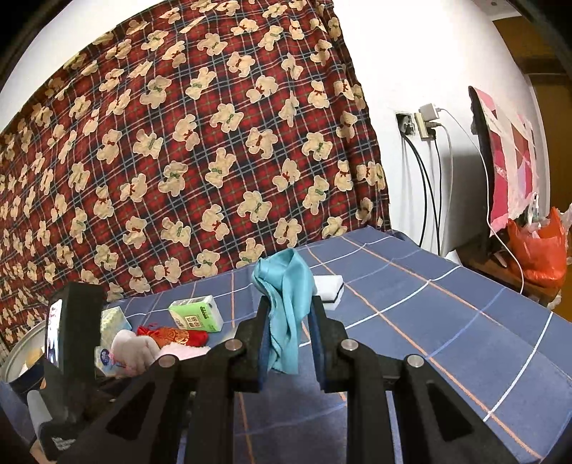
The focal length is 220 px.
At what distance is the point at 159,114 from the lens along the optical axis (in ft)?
1.138

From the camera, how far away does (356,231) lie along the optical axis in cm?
52.6

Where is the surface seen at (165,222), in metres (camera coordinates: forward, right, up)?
(0.425, -0.269, 0.052)

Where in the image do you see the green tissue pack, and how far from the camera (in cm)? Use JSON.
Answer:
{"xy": [196, 314], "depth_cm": 26.5}

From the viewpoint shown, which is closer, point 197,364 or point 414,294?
point 197,364

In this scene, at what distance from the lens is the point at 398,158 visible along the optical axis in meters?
0.538

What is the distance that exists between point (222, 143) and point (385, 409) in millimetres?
488

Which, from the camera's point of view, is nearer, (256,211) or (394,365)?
(394,365)

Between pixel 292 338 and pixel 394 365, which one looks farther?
pixel 292 338

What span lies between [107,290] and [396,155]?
86.5 centimetres

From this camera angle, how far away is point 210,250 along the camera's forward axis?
476mm

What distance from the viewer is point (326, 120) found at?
1.491ft

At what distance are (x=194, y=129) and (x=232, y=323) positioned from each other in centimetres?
38.8

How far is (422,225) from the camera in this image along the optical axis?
611mm

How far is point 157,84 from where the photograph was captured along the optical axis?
312 millimetres

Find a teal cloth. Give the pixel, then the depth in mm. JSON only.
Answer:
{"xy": [286, 303], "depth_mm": 109}

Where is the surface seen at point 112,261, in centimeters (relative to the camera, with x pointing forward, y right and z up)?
(39.9, -41.8, -3.7)

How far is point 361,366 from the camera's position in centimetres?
6.2

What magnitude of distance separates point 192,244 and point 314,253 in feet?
0.893
